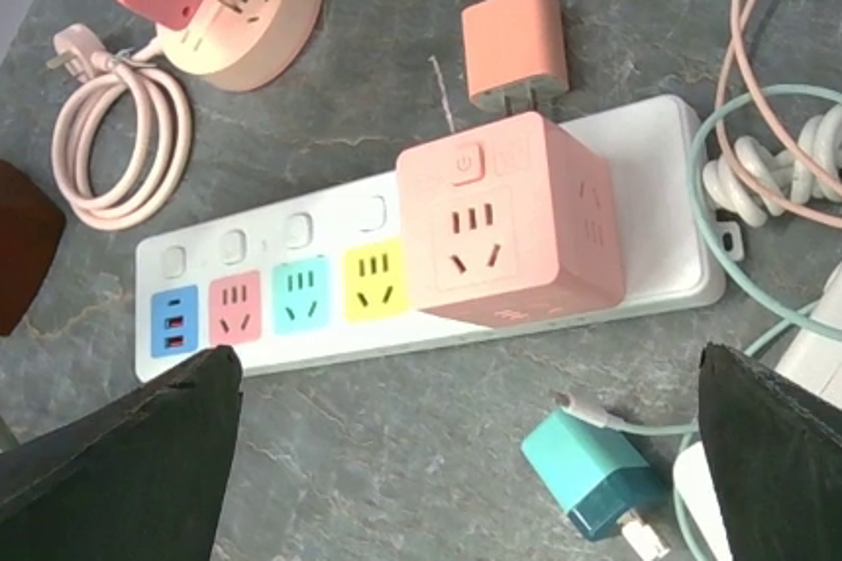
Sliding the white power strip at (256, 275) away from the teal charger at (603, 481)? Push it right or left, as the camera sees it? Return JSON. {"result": "left"}
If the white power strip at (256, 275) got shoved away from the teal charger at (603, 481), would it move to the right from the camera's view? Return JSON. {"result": "no"}
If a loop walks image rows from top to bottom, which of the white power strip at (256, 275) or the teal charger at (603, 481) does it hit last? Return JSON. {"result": "the teal charger"}
